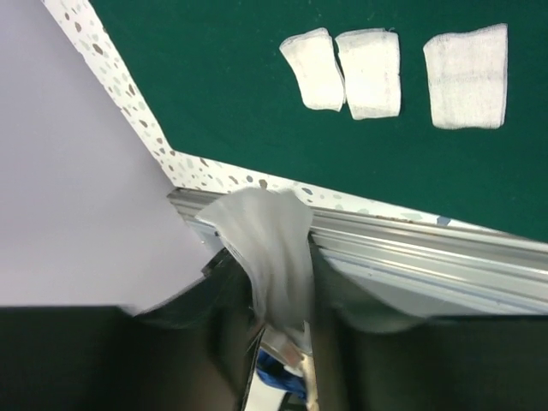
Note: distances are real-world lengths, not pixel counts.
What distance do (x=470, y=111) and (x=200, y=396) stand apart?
0.849ft

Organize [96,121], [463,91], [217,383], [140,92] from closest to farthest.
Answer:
[217,383], [463,91], [140,92], [96,121]

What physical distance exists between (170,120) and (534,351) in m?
0.53

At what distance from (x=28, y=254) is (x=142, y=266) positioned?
212 mm

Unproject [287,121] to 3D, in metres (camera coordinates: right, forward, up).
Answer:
(0.007, 0.362, 0.096)

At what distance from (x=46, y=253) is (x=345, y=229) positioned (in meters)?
0.52

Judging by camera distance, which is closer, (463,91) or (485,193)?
(463,91)

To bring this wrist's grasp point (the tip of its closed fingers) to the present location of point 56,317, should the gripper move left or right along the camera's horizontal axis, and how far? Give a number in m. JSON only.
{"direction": "left", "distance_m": 0.021}

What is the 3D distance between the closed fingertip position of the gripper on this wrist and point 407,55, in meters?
0.18

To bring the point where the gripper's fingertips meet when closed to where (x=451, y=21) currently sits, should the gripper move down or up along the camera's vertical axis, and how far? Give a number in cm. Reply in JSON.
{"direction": "up", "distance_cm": 13.8}

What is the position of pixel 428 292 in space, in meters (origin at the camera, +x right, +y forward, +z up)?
(0.187, 0.425, -0.103)

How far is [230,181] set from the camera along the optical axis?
1.766 ft

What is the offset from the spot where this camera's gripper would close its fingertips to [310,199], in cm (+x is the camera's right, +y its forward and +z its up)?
(4.0, 29.4, 3.3)

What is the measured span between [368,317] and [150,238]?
729 millimetres

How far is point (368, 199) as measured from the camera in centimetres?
37.3

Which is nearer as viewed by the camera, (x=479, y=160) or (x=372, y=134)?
(x=479, y=160)

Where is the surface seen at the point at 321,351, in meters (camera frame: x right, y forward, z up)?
(0.010, 0.083, -0.035)

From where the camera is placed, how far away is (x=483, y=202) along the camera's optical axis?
0.29 meters

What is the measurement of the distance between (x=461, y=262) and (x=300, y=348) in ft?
2.29

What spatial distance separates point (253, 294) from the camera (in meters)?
0.12

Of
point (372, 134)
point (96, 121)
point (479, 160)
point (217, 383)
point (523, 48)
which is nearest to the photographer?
point (217, 383)

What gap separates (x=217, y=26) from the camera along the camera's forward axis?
0.33 meters

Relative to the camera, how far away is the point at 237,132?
42.9 cm

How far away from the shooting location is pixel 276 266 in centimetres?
12.1

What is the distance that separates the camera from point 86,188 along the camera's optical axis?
62.4 centimetres

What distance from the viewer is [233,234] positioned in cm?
11.7

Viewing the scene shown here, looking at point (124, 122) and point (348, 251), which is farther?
point (124, 122)
